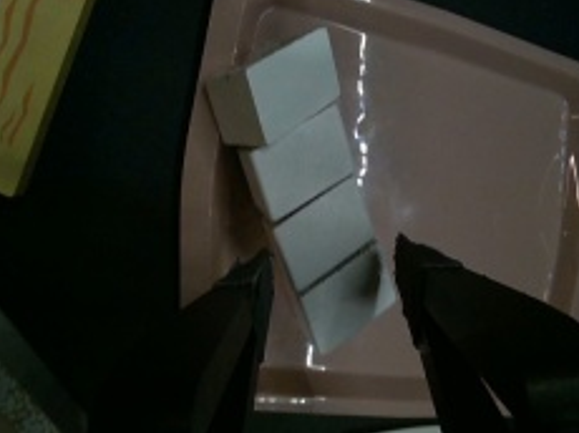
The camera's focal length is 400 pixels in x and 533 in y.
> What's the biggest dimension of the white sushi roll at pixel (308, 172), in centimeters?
About 3.9 cm.
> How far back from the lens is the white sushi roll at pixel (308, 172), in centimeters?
It's roughly 15.1 cm from the lens.
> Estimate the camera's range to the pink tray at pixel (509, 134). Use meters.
It's 0.221 m away.
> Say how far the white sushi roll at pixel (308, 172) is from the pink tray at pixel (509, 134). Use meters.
I'd say 0.134 m.
